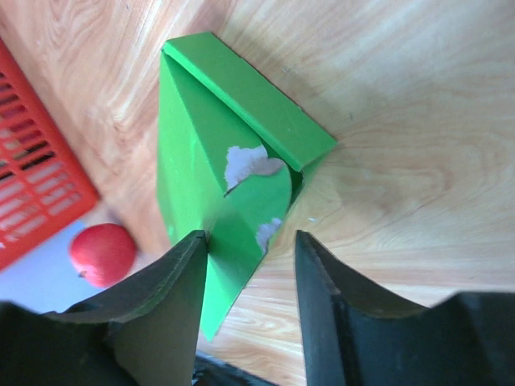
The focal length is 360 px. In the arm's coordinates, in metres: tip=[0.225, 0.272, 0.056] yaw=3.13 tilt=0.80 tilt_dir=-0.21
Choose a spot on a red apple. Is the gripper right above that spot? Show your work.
Red apple: at (102, 248)
Where the gripper would land: (235, 241)
Offset right in the picture ≈ -0.243 m
Offset up in the picture ≈ -0.210 m
Picture right, in the arm's axes = (cos(yaw), sin(yaw)) = (cos(3.13), sin(3.13)) = (-1.000, 0.012)
Picture up, in the arm's axes = (-sin(yaw), cos(yaw)) = (-0.012, -1.000)
Move = offset right * picture right + offset up * picture up = -0.243 * (-1.000, 0.012) + (-0.210) * (-0.012, -1.000) = (0.246, 0.207) m
Target = tip + move = (0.225, 0.272) + (0.246, 0.207) = (0.471, 0.479) m
Length of the move = sqrt(0.246^2 + 0.207^2) = 0.322 m
Lined up (within 0.02 m)? 0.322 >= 0.02, so no
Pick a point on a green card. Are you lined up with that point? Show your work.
Green card: at (242, 145)
Where the gripper would land: (235, 241)
Offset right in the picture ≈ -0.006 m
Offset up in the picture ≈ 0.039 m
Picture right, in the arm's axes = (cos(yaw), sin(yaw)) = (cos(3.13), sin(3.13)) = (-1.000, 0.012)
Picture up, in the arm's axes = (-sin(yaw), cos(yaw)) = (-0.012, -1.000)
Move = offset right * picture right + offset up * picture up = -0.006 * (-1.000, 0.012) + 0.039 * (-0.012, -1.000) = (0.006, -0.039) m
Target = tip + move = (0.225, 0.272) + (0.006, -0.039) = (0.231, 0.233) m
Length of the move = sqrt(0.006^2 + (-0.039)^2) = 0.039 m
Lined up (within 0.02 m)? 0.039 >= 0.02, so no
